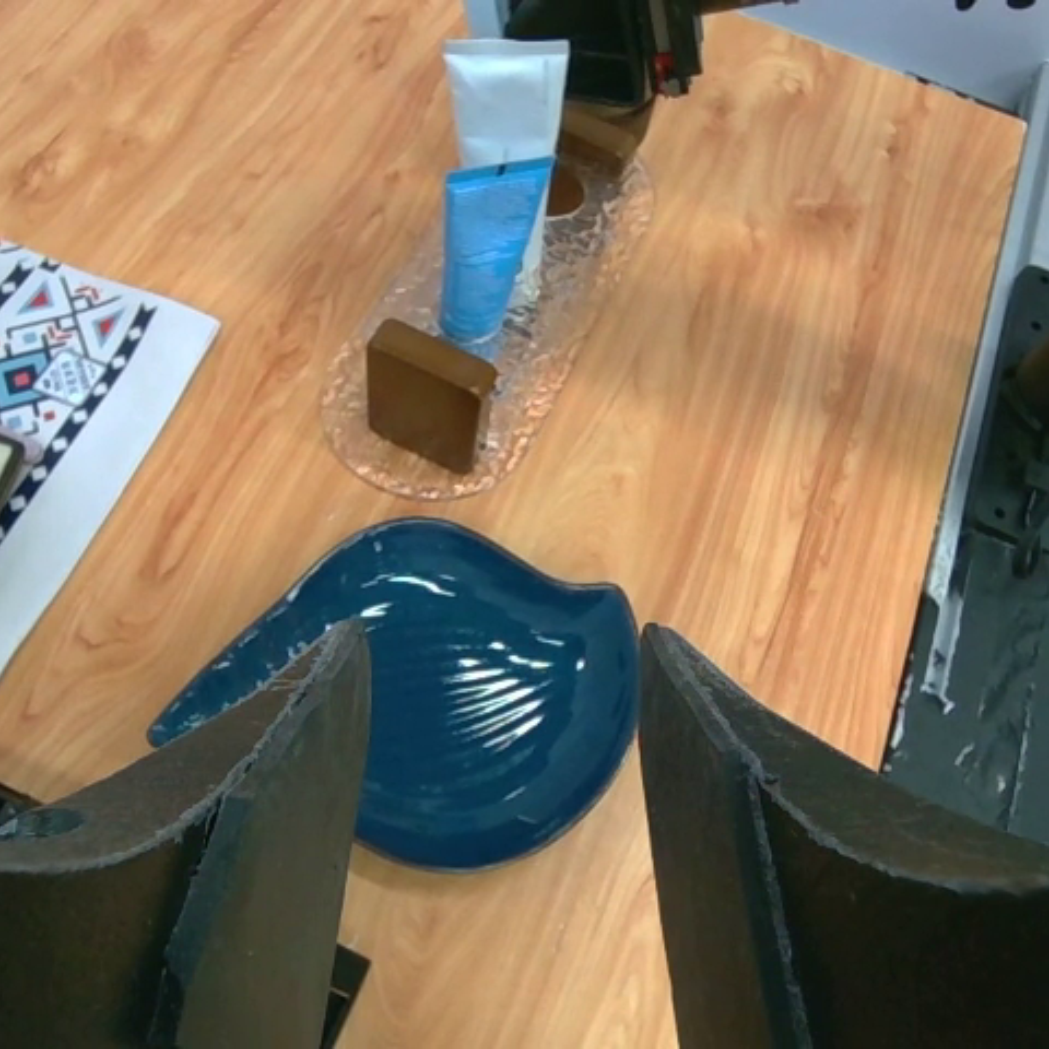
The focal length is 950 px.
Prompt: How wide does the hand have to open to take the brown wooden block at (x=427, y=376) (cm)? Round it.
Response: Roughly 6 cm.

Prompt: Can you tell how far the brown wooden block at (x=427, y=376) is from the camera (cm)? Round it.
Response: Roughly 43 cm.

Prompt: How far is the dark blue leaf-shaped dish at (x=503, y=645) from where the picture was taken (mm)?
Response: Roughly 434 mm.

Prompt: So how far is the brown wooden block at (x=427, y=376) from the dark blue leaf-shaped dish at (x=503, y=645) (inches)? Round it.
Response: Roughly 5 in.

